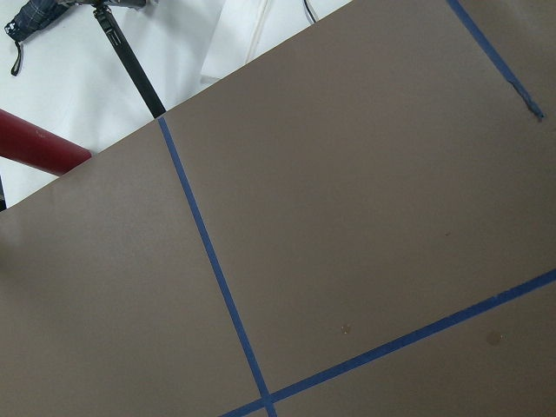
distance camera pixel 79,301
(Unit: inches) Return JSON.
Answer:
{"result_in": 21.8}
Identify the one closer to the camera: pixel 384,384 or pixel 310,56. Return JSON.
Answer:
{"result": "pixel 384,384"}
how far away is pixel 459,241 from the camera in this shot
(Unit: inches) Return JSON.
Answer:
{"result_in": 17.0}
